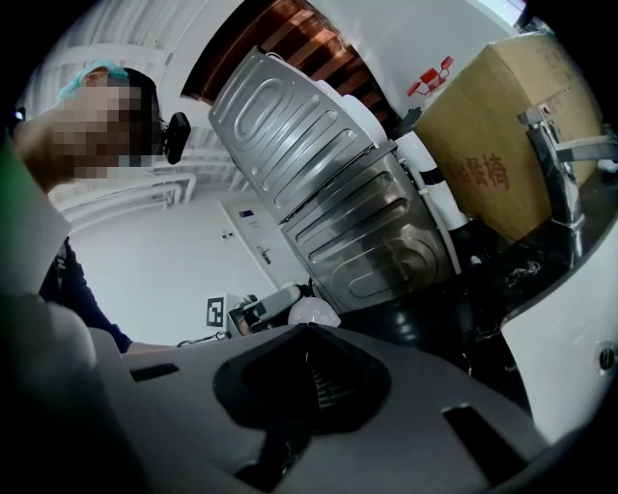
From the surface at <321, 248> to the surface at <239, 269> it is sixty-four inches.
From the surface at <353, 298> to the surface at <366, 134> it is twenty-three inches.
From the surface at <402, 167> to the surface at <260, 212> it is one hundred one inches.
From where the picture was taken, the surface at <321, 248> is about twenty-two inches away.
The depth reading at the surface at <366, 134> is fourteen inches.
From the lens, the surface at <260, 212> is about one hundred two inches away.
